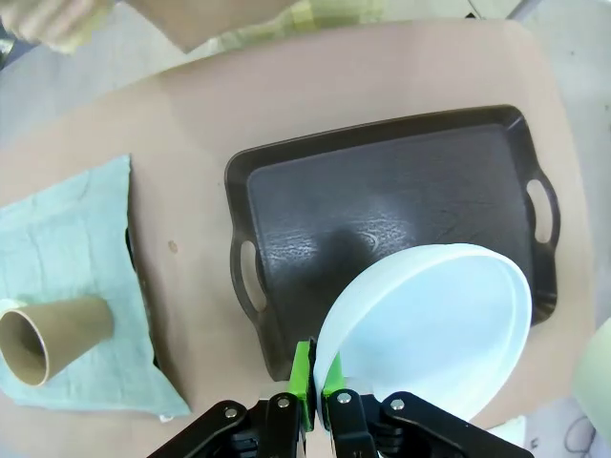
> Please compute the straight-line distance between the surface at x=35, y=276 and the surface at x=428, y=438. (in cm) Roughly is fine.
Approximately 48 cm.
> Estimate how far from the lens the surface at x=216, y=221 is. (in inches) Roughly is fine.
Approximately 16 in.
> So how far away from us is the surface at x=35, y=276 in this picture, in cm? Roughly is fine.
Approximately 37 cm.
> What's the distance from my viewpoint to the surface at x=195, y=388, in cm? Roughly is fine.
Approximately 41 cm.
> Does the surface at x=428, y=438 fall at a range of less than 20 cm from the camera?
Yes.
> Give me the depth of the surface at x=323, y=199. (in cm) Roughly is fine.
Approximately 37 cm.
